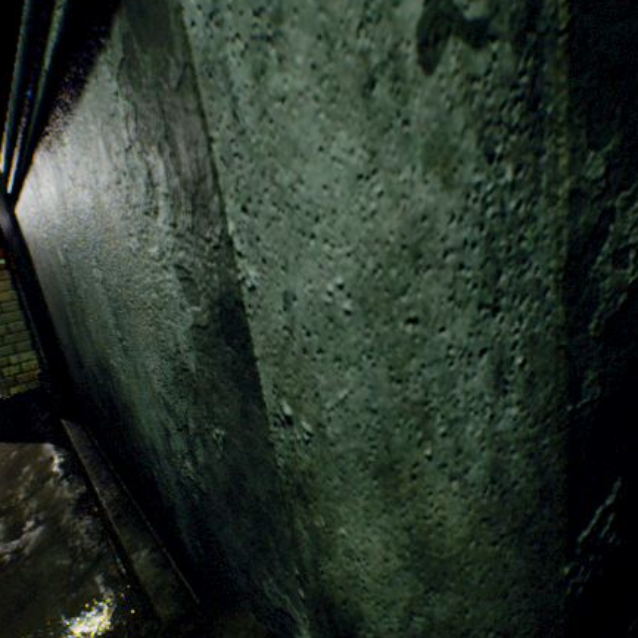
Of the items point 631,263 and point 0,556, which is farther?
point 0,556

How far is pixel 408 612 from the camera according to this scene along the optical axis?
48 cm

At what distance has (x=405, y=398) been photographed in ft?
1.39

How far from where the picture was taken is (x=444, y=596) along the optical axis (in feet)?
1.53

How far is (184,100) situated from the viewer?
495 millimetres

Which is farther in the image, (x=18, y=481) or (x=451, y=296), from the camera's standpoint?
(x=18, y=481)

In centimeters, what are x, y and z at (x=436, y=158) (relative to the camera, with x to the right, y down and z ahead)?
(9, -12, 38)

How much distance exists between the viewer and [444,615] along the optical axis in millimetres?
472

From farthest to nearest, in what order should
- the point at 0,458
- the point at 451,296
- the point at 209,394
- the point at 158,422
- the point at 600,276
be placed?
the point at 0,458 → the point at 158,422 → the point at 209,394 → the point at 600,276 → the point at 451,296

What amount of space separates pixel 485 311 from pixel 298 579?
16.4 inches

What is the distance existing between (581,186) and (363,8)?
250 millimetres

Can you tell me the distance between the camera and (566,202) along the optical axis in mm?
446

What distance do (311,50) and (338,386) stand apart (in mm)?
275

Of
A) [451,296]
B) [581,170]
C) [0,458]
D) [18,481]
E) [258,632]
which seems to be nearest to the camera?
[451,296]

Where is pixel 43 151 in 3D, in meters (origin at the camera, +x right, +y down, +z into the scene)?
(-0.73, -0.44, 1.26)

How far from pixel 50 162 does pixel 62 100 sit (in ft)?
1.17

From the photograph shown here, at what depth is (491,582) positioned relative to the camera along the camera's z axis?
0.47m

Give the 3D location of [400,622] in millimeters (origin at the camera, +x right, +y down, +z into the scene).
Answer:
(86, 326, 483)

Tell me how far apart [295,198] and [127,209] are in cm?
47

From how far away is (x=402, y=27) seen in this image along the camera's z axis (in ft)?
1.19

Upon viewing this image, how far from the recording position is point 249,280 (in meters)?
0.48

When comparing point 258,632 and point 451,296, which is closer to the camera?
point 451,296

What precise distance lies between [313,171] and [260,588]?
655mm
